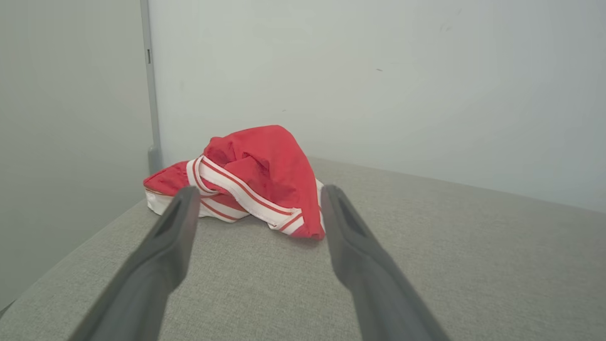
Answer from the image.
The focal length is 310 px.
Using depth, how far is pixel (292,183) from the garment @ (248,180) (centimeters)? About 5 centimeters
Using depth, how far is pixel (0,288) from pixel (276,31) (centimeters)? About 77 centimeters
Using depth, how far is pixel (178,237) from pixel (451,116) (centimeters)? About 70 centimeters
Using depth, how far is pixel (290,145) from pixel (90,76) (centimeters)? About 53 centimeters
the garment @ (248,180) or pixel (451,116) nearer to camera The garment @ (248,180)
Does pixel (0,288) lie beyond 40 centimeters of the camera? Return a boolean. True
